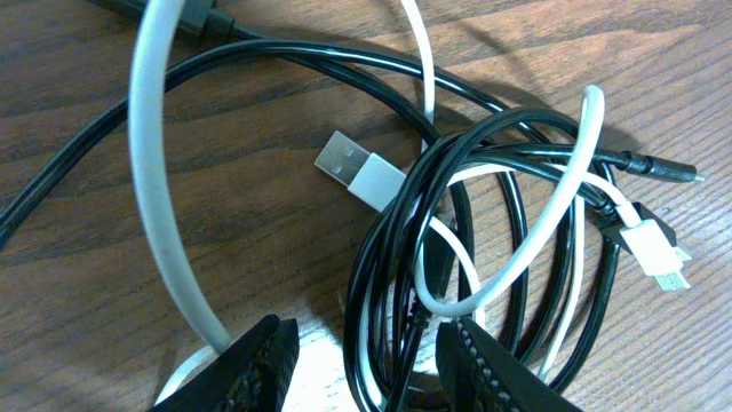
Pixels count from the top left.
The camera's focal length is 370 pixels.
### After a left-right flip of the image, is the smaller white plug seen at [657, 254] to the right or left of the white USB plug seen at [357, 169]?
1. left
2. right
1

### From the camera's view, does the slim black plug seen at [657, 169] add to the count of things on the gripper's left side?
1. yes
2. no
2

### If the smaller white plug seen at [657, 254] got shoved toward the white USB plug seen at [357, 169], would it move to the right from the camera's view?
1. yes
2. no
2

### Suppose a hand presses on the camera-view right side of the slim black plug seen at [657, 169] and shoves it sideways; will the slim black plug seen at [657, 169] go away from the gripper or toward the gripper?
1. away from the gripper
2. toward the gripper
2

